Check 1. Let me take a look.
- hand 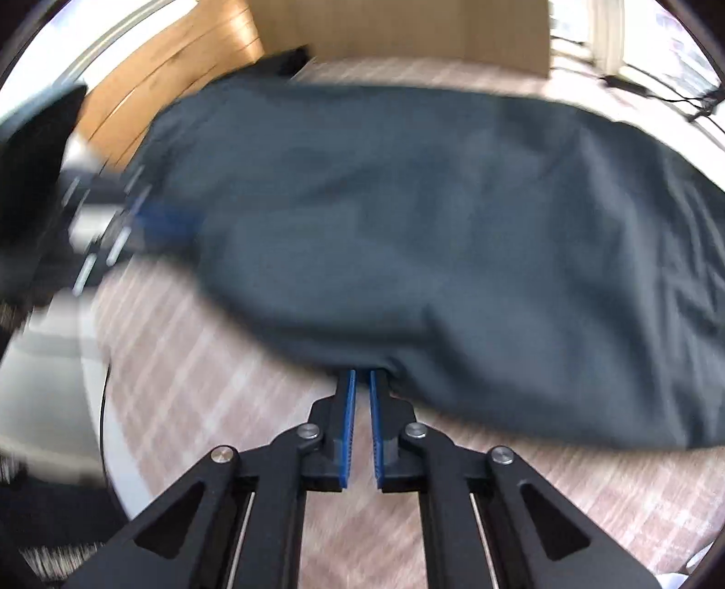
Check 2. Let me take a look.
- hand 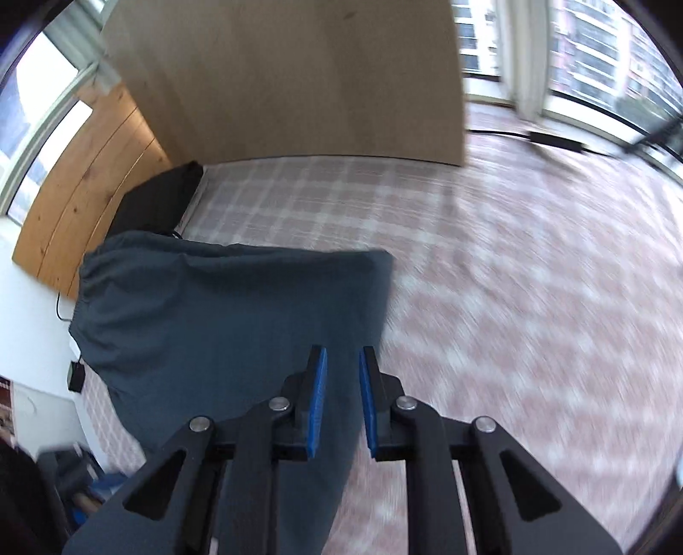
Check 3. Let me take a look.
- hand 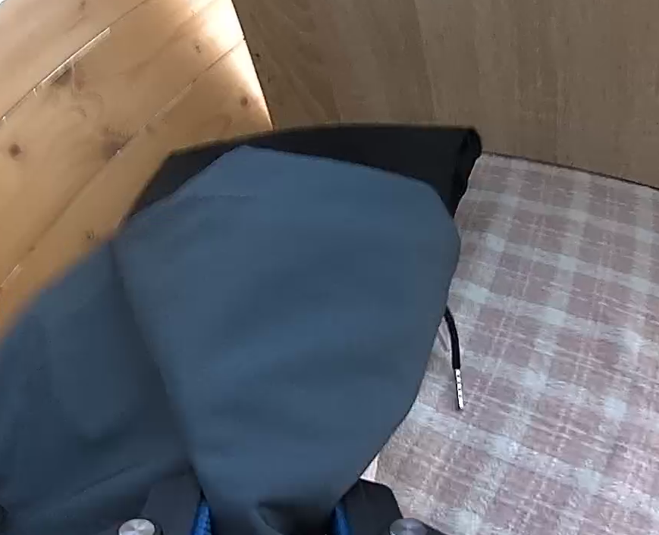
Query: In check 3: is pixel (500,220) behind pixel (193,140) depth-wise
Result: no
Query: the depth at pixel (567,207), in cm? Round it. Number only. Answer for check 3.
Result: 28
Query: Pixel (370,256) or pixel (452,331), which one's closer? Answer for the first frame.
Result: pixel (452,331)
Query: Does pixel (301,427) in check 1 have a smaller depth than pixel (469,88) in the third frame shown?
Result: yes
